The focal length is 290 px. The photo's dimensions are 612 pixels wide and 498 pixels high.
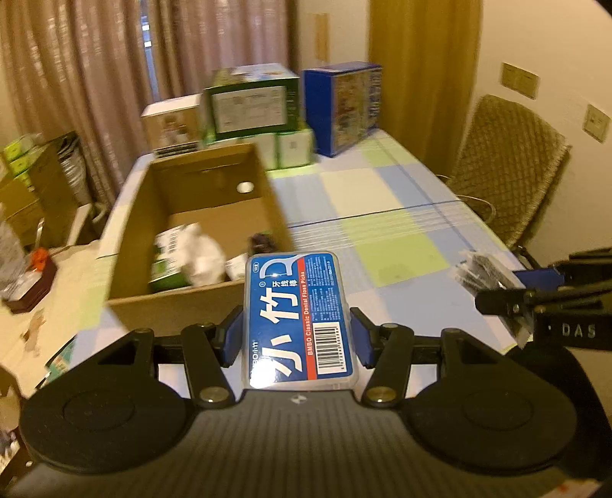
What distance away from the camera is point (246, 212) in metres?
0.560

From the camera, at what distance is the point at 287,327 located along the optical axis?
0.132m

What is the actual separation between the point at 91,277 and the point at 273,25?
151.2cm

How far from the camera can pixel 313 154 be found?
741 mm

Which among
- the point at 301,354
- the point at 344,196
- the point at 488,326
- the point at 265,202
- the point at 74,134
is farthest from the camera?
the point at 74,134

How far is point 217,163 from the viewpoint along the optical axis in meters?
0.513

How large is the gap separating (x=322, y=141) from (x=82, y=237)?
3.989 feet

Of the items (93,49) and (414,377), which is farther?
(93,49)

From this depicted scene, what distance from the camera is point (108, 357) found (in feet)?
0.228

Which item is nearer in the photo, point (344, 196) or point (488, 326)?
point (488, 326)

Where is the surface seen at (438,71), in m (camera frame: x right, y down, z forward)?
(0.510, -0.625, 0.815)

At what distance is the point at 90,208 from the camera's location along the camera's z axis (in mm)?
1226

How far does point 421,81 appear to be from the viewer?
2.729 feet

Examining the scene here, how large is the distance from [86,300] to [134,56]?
141.2cm

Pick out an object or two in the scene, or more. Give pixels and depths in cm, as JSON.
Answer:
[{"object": "open cardboard box", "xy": [176, 307], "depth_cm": 26.3}, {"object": "floss pick box", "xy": [300, 320], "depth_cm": 13.4}]

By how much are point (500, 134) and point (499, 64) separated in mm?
286

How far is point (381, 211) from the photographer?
1.837 feet

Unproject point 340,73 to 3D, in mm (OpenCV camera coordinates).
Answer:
(100, -401, 590)
